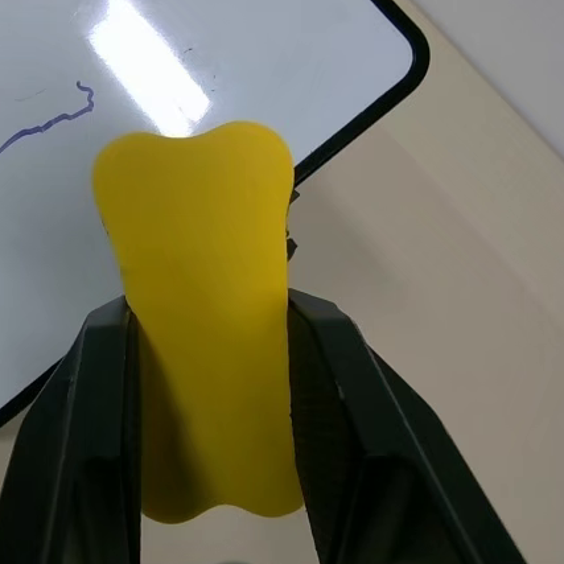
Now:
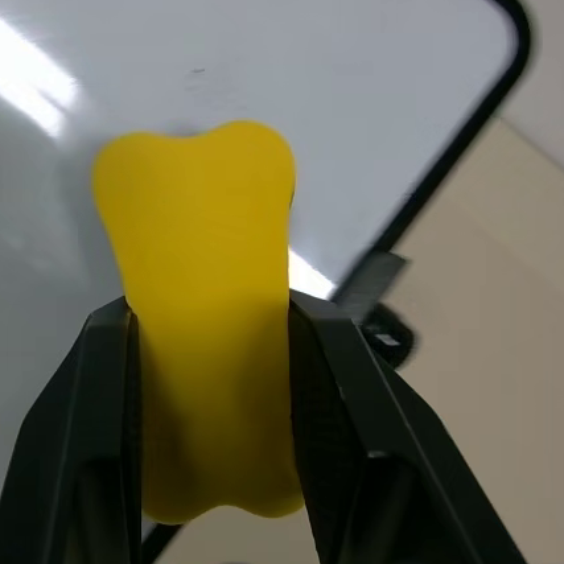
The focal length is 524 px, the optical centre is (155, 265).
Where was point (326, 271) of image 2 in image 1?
hidden
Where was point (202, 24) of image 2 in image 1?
[194, 18]
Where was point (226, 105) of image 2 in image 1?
[197, 72]
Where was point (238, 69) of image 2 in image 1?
[211, 50]
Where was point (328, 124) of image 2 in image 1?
[261, 94]
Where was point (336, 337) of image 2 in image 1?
on the gripper
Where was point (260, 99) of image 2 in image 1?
[221, 71]
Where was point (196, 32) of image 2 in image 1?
[189, 22]
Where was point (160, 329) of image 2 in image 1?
moved
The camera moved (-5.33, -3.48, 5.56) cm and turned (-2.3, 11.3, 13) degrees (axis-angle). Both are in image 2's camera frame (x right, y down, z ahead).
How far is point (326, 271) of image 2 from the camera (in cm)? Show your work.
Same point in image 1: hidden, so can't triangulate
Depth by eye ≈ 12.0 cm
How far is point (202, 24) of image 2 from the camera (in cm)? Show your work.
Same point in image 1: (194, 18)
Lens distortion: small
With the camera's turn undone = (194, 18) rotated by (2.3, -11.3, -13) degrees = (29, -3)
Disparity in x = 29 − 202 = -173 px
Pixels from centre = 29 − 155 = -126 px
Depth = (focal length × move right − pixels from centre × move ahead) / disparity = (524 × (-5.33) − (-126) × 5.56) / (-173) = (-2792.92 − (-700.56)) / (-173) = -2092.36 / (-173) = 12.1 cm
